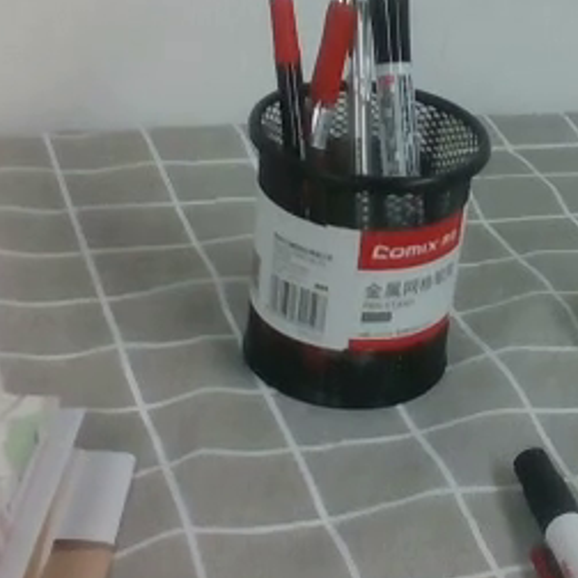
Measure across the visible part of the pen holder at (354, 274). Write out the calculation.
Actual size ≈ 7.6 cm
Edge pixels: (255, 247), (457, 251)
Size in the image = √((457 − 255)² + (251 − 247)²) = 202 px
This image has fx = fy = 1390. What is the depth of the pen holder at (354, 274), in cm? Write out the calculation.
Distance from the camera = focal length × actual size ÷ size in the image = 1390 × 7.6 ÷ 202 = 52.3 cm
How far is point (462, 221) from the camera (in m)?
0.530
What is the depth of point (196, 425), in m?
0.513
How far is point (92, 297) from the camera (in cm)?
58.4
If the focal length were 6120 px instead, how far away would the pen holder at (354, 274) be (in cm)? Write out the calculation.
Distance from the camera = focal length × actual size ÷ size in the image = 6120 × 7.6 ÷ 202 = 230.3 cm
